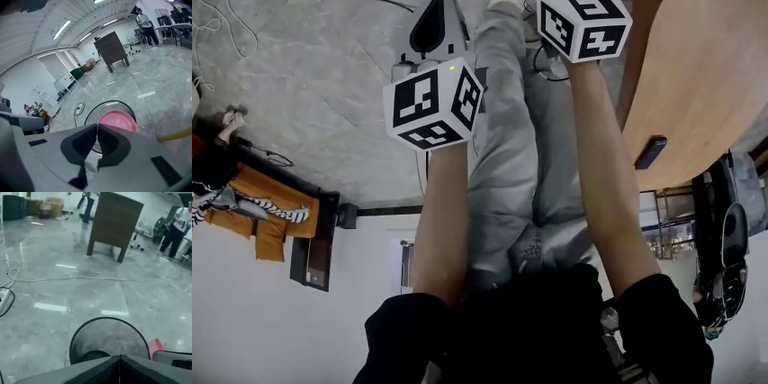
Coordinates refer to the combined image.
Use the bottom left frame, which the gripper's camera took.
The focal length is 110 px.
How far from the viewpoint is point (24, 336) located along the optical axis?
1.617 feet

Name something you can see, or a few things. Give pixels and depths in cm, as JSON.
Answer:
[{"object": "black trash bin", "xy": [98, 334], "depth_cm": 38.1}]

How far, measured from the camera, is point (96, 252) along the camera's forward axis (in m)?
1.509

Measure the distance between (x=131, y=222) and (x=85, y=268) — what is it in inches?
27.99

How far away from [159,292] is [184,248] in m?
3.182

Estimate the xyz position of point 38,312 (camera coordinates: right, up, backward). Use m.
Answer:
(-0.340, -0.137, -0.618)

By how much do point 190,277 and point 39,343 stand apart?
2824 mm

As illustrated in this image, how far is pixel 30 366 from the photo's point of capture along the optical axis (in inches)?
15.34

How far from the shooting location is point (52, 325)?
0.573 metres

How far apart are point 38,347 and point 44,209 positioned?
11.891ft

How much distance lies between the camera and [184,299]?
109.6cm

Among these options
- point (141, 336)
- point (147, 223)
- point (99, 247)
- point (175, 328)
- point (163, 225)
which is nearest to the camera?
point (141, 336)

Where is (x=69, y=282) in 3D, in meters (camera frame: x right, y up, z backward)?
(-0.207, 0.042, -0.885)

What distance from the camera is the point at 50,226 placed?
2.257 metres

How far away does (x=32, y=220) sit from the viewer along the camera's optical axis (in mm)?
2551

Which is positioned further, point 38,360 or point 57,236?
point 57,236

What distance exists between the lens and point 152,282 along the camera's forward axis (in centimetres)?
120.7

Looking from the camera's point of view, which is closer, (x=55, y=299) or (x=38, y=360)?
(x=38, y=360)
